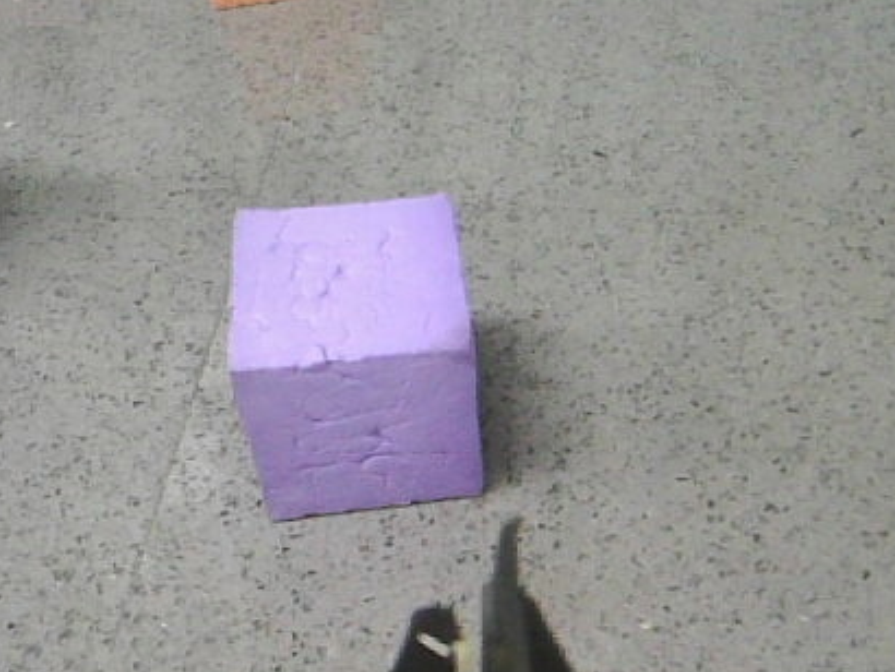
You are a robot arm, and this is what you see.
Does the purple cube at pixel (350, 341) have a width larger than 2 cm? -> yes
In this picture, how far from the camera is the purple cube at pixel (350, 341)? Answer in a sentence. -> The camera sees the purple cube at pixel (350, 341) at a depth of 25.4 cm.
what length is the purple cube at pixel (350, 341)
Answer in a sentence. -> The true length of the purple cube at pixel (350, 341), not its pixel size, is 8.1 cm.
